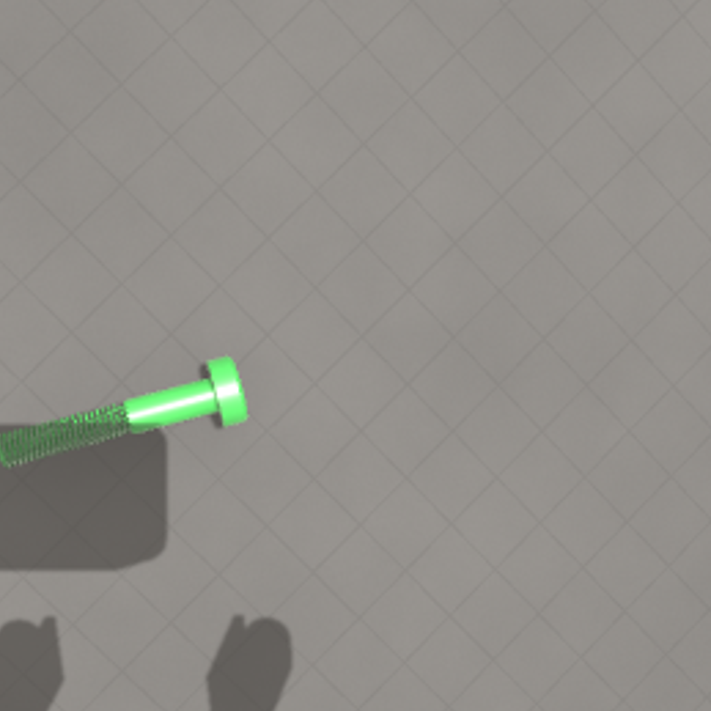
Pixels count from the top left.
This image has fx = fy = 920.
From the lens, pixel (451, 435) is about 22.1 centimetres away.
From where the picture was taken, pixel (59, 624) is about 20.0 centimetres away.
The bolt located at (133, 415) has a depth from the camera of 19.4 centimetres.
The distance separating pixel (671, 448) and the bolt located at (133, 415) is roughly 13.1 centimetres.
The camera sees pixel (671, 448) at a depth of 23.2 centimetres.
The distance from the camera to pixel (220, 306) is 21.1 centimetres.
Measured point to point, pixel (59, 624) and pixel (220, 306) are 8.2 centimetres apart.
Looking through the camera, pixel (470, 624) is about 22.0 centimetres away.
